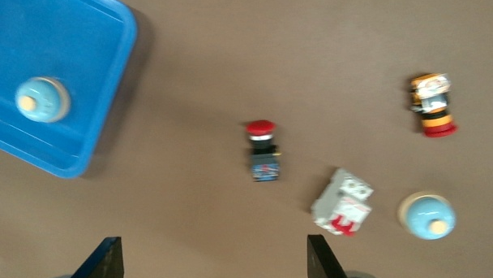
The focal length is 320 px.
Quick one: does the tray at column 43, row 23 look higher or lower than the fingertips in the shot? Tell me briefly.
In the shot, the tray at column 43, row 23 appears higher than the fingertips.
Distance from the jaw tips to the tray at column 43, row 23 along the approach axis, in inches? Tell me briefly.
Close to 11.4 in.
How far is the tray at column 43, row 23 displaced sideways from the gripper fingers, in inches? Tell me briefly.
9.9 in left.
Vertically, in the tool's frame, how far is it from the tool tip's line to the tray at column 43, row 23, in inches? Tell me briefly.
Go 6.7 in up.
